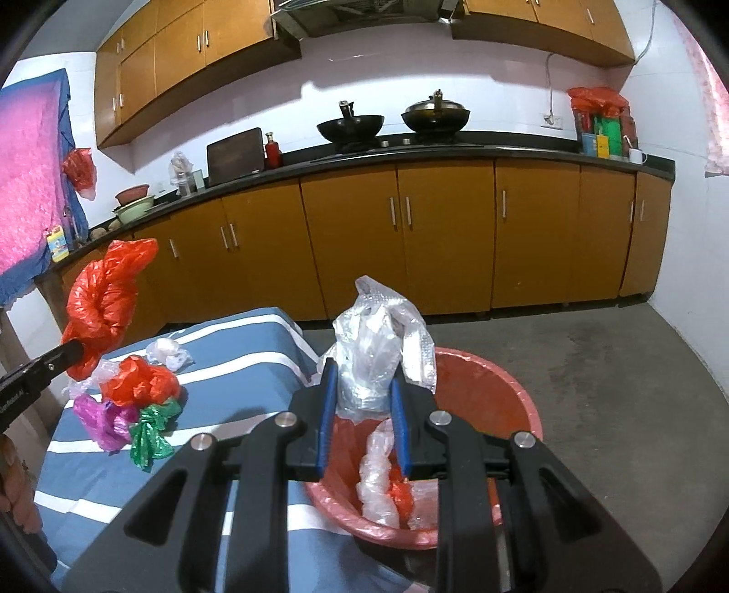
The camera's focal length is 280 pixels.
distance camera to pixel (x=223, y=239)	117.8 cm
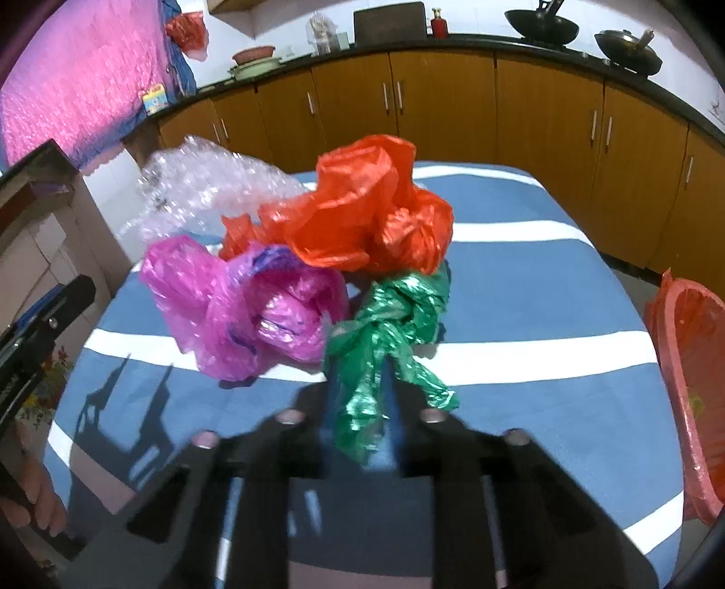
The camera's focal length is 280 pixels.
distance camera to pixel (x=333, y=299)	15.3 cm
